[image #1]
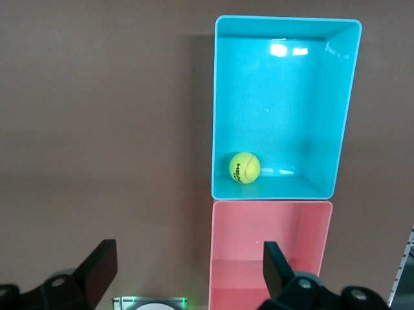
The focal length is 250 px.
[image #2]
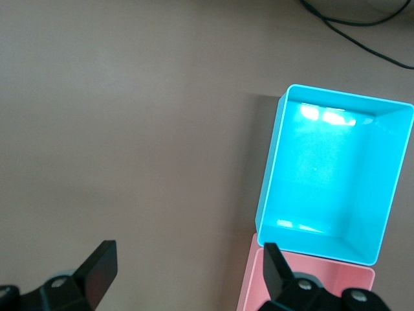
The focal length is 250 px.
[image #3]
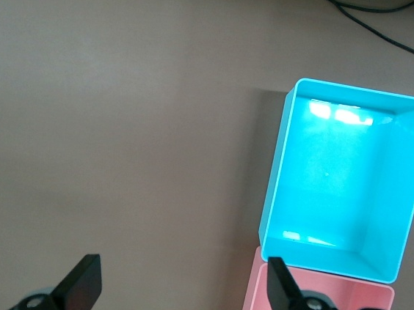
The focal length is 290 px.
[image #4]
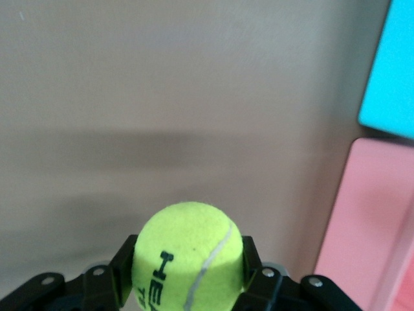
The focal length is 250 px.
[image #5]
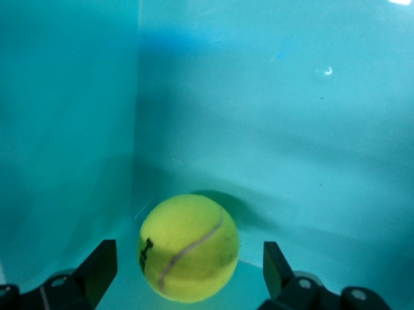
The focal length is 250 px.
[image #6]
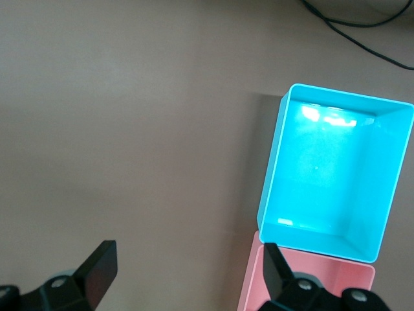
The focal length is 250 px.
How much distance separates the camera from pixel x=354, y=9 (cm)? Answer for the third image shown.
approx. 54.5 cm
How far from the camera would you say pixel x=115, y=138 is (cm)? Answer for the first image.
approx. 53.8 cm
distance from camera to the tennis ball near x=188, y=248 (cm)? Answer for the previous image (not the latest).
approx. 14.4 cm
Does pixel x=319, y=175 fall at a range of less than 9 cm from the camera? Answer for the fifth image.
no
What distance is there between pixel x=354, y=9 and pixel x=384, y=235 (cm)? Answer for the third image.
approx. 43.4 cm
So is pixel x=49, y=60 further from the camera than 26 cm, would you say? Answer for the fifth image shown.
no
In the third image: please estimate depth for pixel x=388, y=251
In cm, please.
approx. 51.5 cm
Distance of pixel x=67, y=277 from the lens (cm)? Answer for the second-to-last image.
approx. 11.0 cm
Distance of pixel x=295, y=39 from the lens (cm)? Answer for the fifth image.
approx. 13.3 cm
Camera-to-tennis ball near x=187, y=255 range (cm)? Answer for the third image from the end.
approx. 11.6 cm
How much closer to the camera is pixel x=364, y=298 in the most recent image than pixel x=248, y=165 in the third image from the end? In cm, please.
15.2 cm
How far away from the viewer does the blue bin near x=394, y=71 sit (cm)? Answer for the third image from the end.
approx. 27.4 cm
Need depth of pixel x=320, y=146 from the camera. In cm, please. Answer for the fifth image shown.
approx. 15.3 cm
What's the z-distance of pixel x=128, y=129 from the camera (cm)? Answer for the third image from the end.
approx. 18.2 cm
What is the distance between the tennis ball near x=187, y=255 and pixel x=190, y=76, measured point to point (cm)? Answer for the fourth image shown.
approx. 13.2 cm
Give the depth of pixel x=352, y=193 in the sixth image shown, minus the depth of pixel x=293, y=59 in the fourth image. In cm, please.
35.4 cm
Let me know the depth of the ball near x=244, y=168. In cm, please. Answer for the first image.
approx. 52.8 cm
